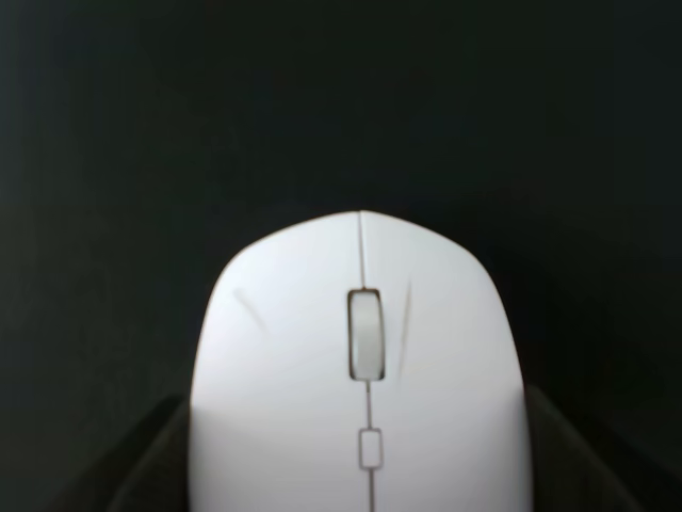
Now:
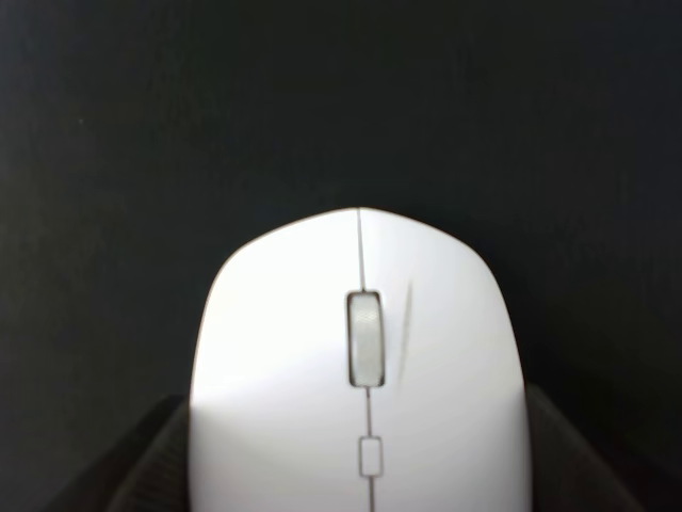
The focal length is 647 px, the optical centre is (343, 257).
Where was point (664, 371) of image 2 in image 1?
[623, 358]
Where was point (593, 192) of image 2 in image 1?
[552, 200]
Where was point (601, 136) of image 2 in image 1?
[557, 149]
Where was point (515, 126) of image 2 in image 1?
[480, 144]
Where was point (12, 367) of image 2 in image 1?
[46, 371]
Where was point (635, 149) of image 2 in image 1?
[588, 161]
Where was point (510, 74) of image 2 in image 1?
[474, 98]
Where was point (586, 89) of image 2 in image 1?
[542, 108]
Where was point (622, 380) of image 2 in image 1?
[585, 367]
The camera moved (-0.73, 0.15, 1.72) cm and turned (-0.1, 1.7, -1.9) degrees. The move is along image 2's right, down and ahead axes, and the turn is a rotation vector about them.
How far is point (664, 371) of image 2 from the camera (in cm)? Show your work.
Match in image 1: (623, 358)
Lens distortion: small
Without the rotation = (623, 358) rotated by (0.1, -1.7, 1.9) degrees = (597, 364)
Parallax in x = 597 - 664 = -67 px
Pixels from centre = 597 - 343 = 254 px
Depth = (focal length × move right - pixels from centre × move ahead) / parallax = (647 × (-0.73) - 254 × 1.72) / (-67) = (-472.31 - 436.88) / (-67) = -909.19 / (-67) = 13.6 cm
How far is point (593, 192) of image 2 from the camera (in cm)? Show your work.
Match in image 1: (552, 200)
Lens distortion: small
Without the rotation = (552, 200) rotated by (0.1, -1.7, 1.9) degrees = (533, 206)
Parallax in x = 533 - 593 = -60 px
Pixels from centre = 533 - 343 = 190 px
Depth = (focal length × move right - pixels from centre × move ahead) / parallax = (647 × (-0.73) - 190 × 1.72) / (-60) = (-472.31 - 326.8) / (-60) = -799.11 / (-60) = 13.3 cm
